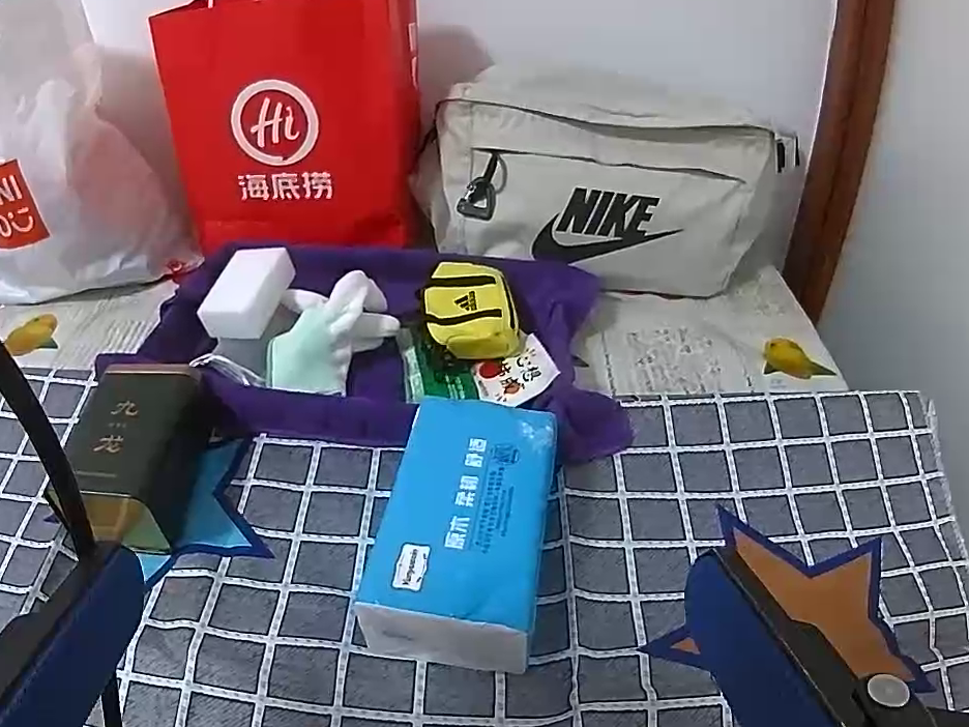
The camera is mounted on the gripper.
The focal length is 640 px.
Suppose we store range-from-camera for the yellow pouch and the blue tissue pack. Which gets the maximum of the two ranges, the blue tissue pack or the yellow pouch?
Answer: the yellow pouch
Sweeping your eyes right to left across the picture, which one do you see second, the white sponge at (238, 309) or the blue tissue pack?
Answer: the white sponge
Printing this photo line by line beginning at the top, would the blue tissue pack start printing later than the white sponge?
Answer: yes
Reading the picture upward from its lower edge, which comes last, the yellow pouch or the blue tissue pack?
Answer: the yellow pouch
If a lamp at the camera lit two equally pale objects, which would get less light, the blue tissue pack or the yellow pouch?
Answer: the yellow pouch
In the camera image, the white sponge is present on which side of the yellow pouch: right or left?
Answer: left
